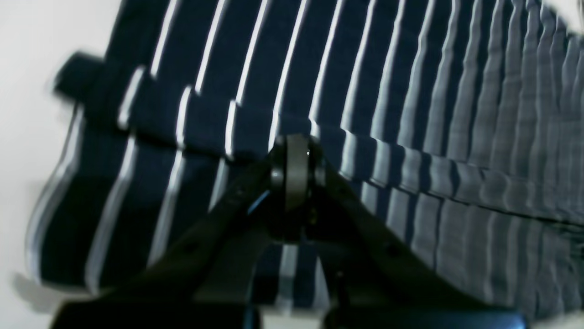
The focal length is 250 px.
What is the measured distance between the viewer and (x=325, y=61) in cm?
20.1

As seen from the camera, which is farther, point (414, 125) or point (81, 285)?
point (414, 125)

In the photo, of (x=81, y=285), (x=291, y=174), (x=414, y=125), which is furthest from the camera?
(x=414, y=125)

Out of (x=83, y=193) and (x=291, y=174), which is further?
(x=83, y=193)

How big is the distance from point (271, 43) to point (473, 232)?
258mm

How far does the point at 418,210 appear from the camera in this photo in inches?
8.81

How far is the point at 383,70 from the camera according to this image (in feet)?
0.723

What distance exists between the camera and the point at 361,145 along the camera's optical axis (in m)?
0.205

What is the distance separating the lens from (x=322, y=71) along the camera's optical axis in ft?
0.656

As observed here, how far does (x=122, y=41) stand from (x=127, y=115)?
4.8cm

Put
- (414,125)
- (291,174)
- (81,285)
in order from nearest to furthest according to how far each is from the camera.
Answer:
(291,174) → (81,285) → (414,125)

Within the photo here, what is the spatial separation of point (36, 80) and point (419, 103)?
0.919 ft

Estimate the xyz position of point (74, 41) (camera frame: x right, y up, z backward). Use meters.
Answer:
(-0.132, 0.074, -0.145)

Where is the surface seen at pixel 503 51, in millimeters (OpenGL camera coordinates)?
(235, 131, -278)

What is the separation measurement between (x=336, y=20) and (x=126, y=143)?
0.183 metres

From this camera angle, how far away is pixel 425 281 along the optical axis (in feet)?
0.180

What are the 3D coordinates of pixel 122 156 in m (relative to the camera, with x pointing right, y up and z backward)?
(-0.105, 0.006, -0.149)

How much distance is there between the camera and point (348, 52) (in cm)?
20.9

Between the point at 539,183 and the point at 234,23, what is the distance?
1.195ft

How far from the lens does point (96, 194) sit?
0.144m

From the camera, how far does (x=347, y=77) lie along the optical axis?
20.7 cm

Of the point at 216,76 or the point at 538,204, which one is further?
the point at 538,204

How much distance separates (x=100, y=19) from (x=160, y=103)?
62mm
